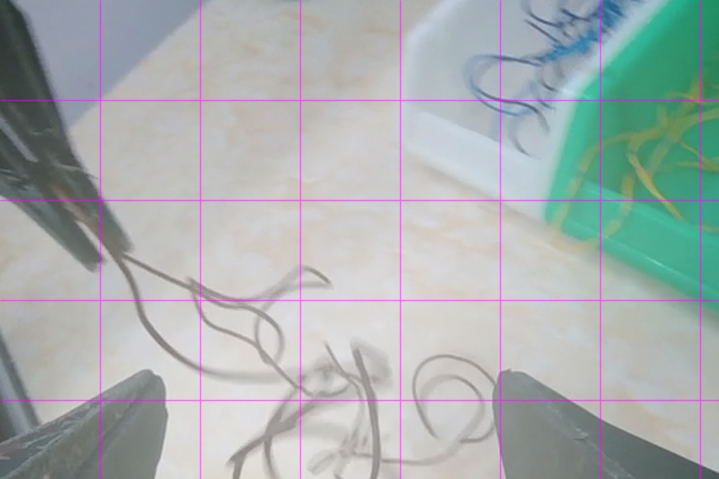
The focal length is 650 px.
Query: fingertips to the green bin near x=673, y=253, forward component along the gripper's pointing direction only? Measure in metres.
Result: approximately 0.12 meters
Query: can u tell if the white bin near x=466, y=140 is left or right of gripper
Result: right
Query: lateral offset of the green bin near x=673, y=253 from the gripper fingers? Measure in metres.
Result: right by 0.15 meters
